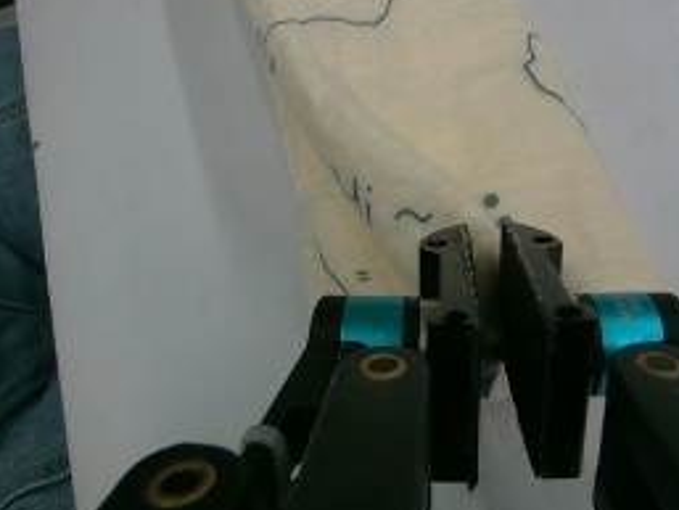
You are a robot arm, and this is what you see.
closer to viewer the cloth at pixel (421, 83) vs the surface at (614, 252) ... the surface at (614, 252)
